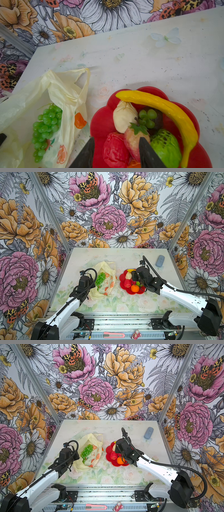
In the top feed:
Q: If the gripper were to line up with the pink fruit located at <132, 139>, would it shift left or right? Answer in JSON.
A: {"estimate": "right"}
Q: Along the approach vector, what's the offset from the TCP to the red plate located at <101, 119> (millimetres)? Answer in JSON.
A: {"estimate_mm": 141}
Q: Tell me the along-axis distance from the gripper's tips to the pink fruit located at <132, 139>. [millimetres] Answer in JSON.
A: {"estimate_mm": 53}
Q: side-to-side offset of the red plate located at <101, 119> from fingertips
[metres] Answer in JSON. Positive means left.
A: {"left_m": 0.041}
